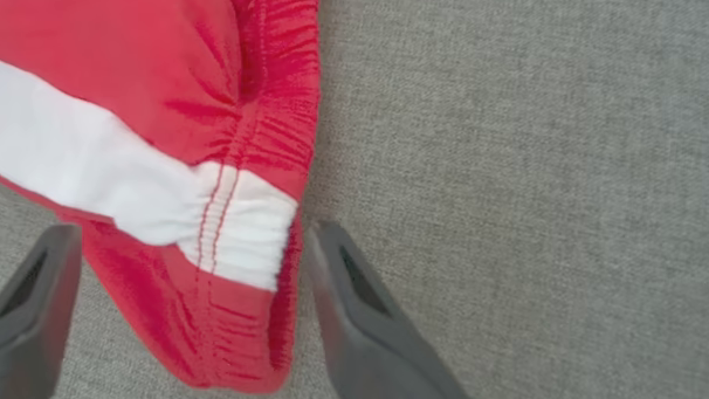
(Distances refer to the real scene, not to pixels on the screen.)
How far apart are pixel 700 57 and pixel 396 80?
72 mm

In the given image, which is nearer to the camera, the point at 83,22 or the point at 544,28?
the point at 83,22

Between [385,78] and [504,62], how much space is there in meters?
0.031

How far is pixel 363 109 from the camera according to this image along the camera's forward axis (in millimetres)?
163

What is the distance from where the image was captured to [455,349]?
0.472 feet

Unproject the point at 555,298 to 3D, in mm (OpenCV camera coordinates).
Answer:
(44, 22, 145)

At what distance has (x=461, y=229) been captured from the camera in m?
0.151

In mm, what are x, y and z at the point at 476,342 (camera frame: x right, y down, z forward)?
(27, 33, 144)

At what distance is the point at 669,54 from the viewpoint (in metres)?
0.162

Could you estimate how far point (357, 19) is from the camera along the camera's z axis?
0.172 meters

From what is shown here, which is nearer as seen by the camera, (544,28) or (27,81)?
(27,81)

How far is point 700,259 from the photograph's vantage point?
14.6cm

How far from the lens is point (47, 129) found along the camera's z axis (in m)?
0.140

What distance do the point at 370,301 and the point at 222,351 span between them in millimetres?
43

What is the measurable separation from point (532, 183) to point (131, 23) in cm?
10.6

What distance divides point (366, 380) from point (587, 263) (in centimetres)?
8.4

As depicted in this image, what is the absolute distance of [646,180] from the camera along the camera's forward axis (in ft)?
0.498

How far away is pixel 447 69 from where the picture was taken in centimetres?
16.5

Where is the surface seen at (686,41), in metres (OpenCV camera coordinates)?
(0.081, -0.040, 0.163)

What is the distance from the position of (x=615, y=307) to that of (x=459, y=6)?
8.7cm
